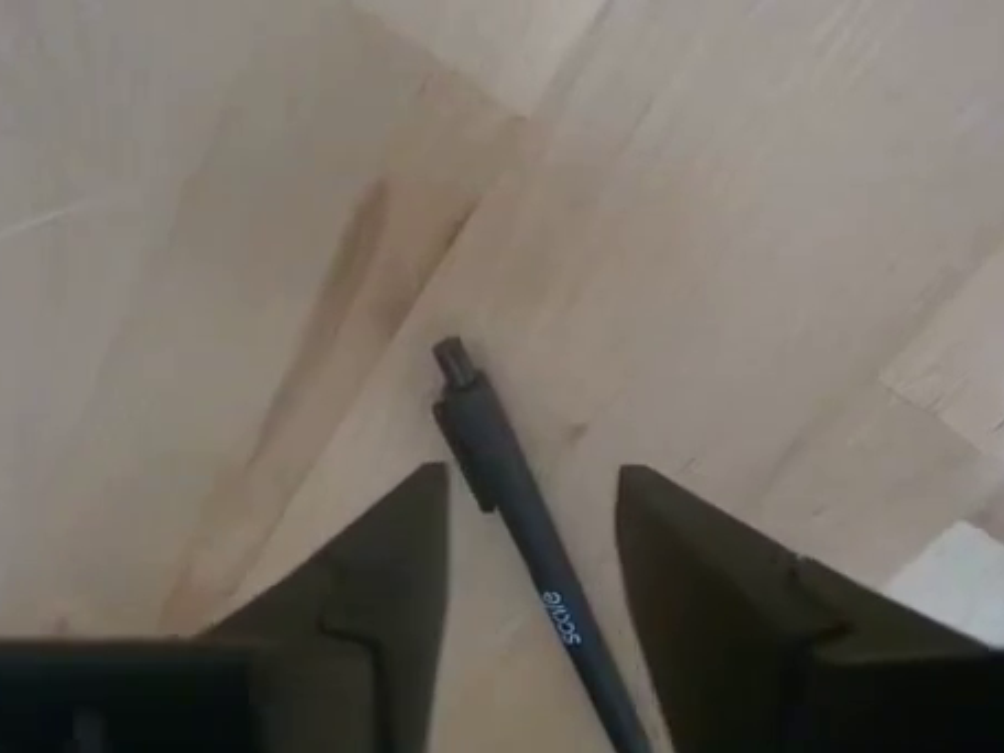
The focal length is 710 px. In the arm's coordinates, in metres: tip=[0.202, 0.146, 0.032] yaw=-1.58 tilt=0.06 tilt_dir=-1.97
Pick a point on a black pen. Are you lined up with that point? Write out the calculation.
Black pen: pixel (531, 540)
Going straight down, the gripper lands at: (500, 412)
Error right in the picture ≈ 0.007 m
Error up in the picture ≈ -0.033 m
Picture right, in the arm's axes = (cos(yaw), sin(yaw)) = (cos(-1.58), sin(-1.58)) = (-0.009, -1.000)
Picture up, in the arm's axes = (-sin(yaw), cos(yaw)) = (1.000, -0.009)
Move = error right × picture right + error up × picture up = 0.007 × (-0.009, -1.000) + (-0.033) × (1.000, -0.009) = (-0.033, -0.007) m
Goal = tip + move = (0.202, 0.146) + (-0.033, -0.007) = (0.169, 0.139) m
Length of the move = √((-0.033)² + (-0.007)²) = 0.034 m
Lined up (within 0.02 m)? 0.034 ≥ 0.02, so no
